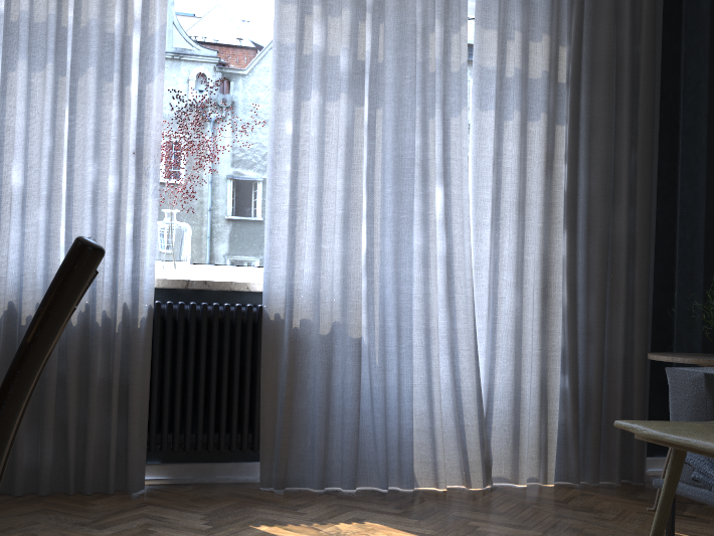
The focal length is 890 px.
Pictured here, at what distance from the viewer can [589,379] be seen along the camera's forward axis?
403 centimetres

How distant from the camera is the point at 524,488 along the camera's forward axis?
3.83 metres

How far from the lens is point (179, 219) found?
388cm

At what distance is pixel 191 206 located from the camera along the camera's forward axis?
3895mm

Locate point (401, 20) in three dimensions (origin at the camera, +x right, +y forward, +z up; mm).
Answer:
(187, 3779, 1039)

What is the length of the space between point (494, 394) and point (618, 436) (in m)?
0.64

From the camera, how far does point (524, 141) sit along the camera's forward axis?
3.93m

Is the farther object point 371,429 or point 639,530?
point 371,429

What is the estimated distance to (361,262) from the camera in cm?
367

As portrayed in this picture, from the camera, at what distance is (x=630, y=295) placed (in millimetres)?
4124

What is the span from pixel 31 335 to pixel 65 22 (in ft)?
9.43

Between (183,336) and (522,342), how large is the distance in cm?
146

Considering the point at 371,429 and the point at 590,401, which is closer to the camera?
the point at 371,429

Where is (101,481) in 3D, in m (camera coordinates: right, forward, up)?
(-0.98, 3.36, -0.82)

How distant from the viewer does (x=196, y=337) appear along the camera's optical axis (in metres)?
3.64

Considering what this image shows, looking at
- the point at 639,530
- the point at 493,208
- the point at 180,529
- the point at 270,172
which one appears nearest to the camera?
the point at 180,529

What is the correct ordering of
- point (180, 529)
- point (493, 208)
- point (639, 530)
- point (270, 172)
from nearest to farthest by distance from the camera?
point (180, 529)
point (639, 530)
point (270, 172)
point (493, 208)

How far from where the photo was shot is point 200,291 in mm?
3684

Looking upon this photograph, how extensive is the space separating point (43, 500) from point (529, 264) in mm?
2200

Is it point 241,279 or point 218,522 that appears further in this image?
point 241,279

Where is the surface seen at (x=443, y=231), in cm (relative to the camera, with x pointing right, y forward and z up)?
(37, 381, 15)

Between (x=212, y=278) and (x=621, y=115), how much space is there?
6.48 ft

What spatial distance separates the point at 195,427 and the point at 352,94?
4.94ft
